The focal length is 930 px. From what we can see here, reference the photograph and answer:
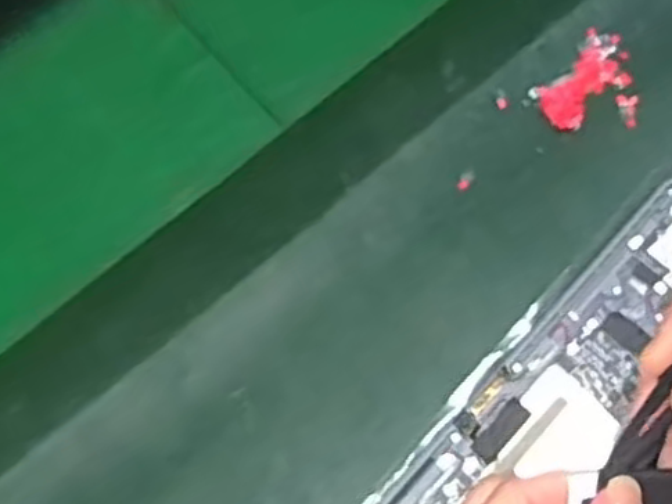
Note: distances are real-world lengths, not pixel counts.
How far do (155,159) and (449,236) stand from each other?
0.441 ft

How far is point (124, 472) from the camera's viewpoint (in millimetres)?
381

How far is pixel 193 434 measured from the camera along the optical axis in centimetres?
38.2

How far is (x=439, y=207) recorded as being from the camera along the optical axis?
0.393 metres

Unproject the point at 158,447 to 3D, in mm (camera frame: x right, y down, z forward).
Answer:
(-66, 77, 382)

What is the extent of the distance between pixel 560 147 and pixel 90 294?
0.671 feet

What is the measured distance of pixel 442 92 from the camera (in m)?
0.406

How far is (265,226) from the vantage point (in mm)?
406

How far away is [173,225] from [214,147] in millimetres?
39

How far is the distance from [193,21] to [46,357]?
164 millimetres

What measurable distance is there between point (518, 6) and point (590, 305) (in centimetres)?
14.6

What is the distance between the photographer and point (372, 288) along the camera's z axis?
1.280 ft

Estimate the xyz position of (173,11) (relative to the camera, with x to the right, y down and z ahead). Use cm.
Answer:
(-7.1, -11.0, 46.1)

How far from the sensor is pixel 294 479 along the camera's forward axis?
14.68 inches

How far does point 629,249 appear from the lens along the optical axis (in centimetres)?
34.5

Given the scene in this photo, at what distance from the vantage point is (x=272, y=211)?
1.338 feet

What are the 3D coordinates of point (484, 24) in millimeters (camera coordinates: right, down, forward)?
(66, -100, 410)
